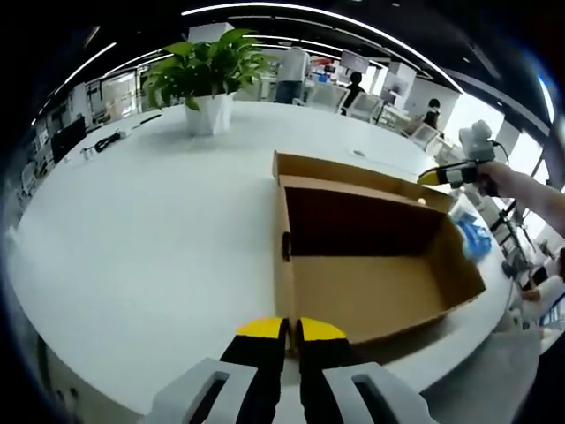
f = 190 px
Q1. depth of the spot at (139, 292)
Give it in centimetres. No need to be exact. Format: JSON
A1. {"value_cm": 17}

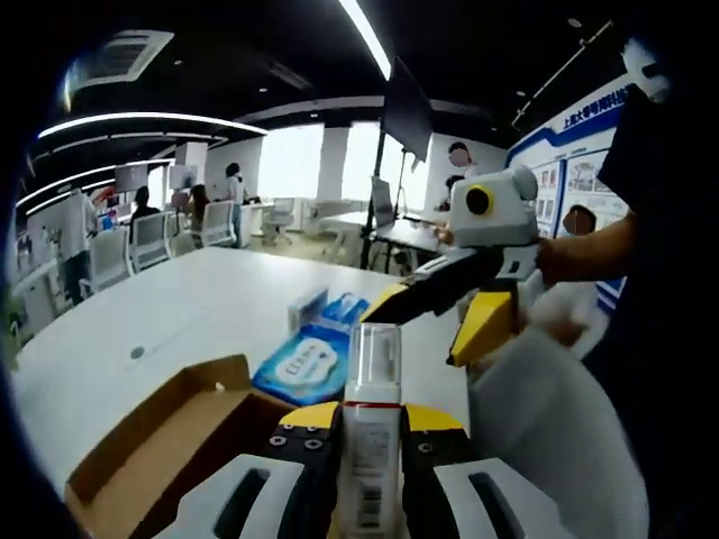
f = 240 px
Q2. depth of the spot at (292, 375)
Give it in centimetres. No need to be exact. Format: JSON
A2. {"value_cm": 30}

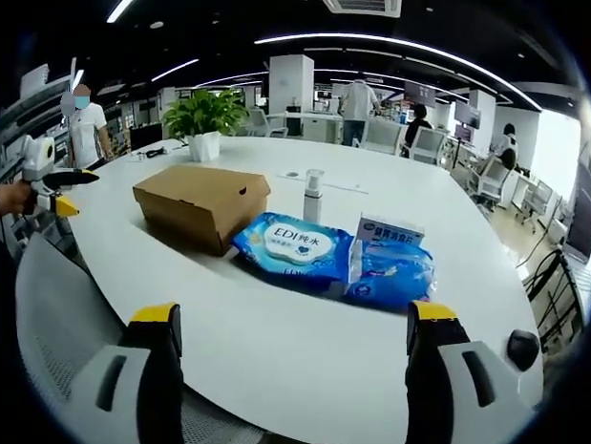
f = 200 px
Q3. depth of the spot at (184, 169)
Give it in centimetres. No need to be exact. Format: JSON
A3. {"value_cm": 44}

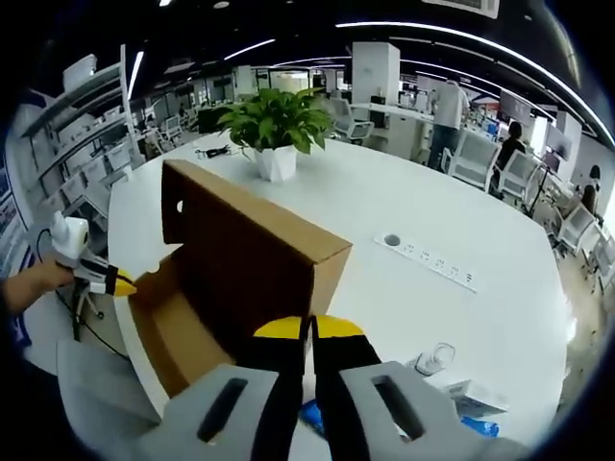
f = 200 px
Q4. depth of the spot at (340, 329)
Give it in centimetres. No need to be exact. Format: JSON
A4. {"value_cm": 9}

